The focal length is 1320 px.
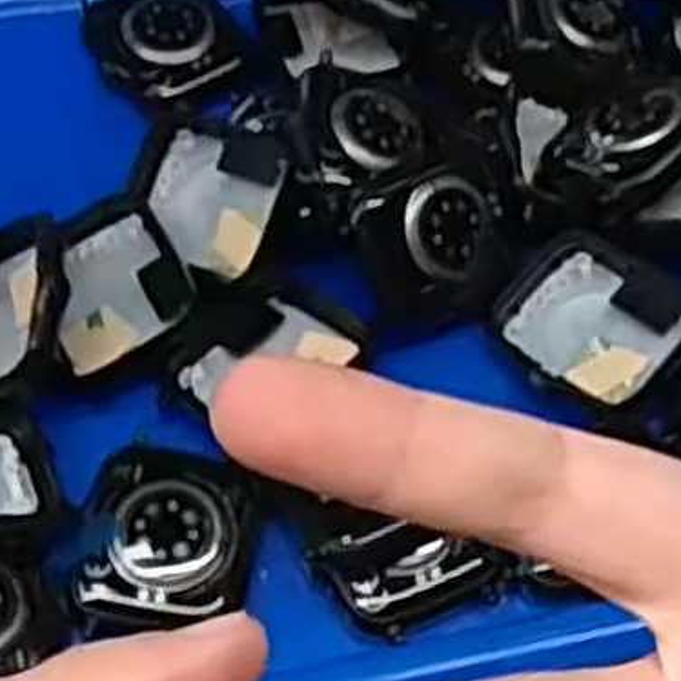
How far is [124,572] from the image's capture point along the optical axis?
271 mm

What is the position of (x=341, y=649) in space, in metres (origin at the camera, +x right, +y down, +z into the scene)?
(0.000, 0.064, 0.270)

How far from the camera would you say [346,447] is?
155mm

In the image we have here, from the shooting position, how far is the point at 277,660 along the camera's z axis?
10.53 inches

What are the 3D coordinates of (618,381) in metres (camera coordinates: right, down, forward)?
(0.064, 0.010, 0.304)

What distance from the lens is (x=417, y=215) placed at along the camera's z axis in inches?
11.98

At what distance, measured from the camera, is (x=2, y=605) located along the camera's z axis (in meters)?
0.258

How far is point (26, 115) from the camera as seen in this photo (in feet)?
1.217

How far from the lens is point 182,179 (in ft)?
1.059

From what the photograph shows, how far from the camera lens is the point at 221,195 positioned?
0.320m

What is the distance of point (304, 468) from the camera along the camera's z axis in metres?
0.154

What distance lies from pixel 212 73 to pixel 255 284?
0.069m

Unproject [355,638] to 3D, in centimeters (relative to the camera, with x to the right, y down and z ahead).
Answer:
(0.3, 6.2, 27.1)

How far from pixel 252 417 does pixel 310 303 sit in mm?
161

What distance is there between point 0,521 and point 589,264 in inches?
5.90

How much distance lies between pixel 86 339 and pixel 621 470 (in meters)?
0.171
